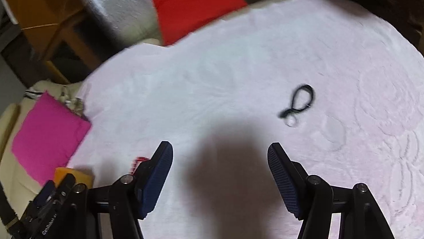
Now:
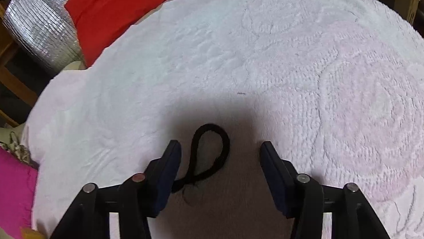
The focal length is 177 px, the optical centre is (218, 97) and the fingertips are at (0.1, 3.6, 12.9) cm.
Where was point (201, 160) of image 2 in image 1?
[297, 103]
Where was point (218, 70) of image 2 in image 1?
[307, 61]
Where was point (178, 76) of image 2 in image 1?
[280, 61]
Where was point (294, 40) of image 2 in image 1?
[348, 53]
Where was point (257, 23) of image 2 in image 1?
[328, 39]
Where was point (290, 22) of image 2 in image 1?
[347, 42]
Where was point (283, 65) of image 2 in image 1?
[342, 64]
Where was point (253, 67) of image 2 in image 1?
[327, 62]
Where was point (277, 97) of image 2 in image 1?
[339, 79]
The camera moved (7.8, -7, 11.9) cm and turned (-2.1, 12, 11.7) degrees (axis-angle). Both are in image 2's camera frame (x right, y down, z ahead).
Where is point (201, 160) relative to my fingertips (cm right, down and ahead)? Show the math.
In image 1: (297, 103)
Lens distortion: too large to triangulate
Depth ≈ 13.5 cm
Right of the camera ≈ -1.3 cm
Down from the camera ≈ 5.1 cm
Offset = (right, down, depth) - fingertips = (-1.3, 5.1, 13.5) - (0.1, 3.6, 12.9) = (-1.4, 1.5, 0.6) cm
Would closing now pinch that exact spot? maybe
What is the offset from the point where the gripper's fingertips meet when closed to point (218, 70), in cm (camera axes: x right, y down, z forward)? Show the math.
In image 1: (307, 61)
Lens distortion: too large to triangulate
Depth ≈ 17.9 cm
Right of the camera = (x - centre x) × depth / focal length = (218 - 218) × 17.9 / 177 = 0.0 cm
Down from the camera = (y - centre y) × depth / focal length = (70 - 97) × 17.9 / 177 = -2.7 cm
Offset = (right, down, depth) - fingertips = (0.0, -2.7, 17.9) - (0.1, 3.6, 12.9) = (-0.1, -6.3, 5.0) cm
Would closing now pinch that exact spot? no
